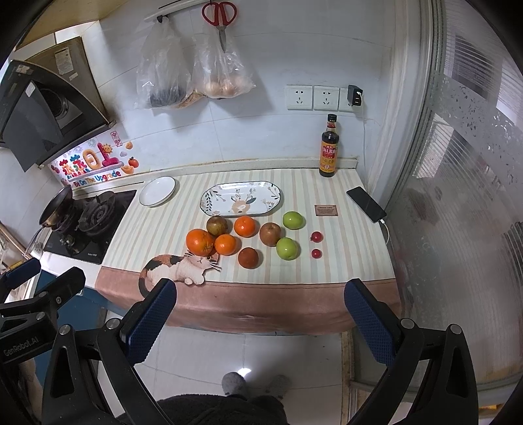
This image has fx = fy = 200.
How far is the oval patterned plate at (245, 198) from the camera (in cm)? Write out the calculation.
Actual size ≈ 27.9 cm
Edges: (200, 201), (280, 196)
Size in pixels = √((280 - 200)² + (201 - 196)²) = 80 px
Depth = focal length · actual size / size in pixels = 200 · 27.9 / 80 = 69.8 cm
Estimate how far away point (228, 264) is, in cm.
55.3
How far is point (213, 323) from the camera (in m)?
0.546
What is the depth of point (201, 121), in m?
0.649
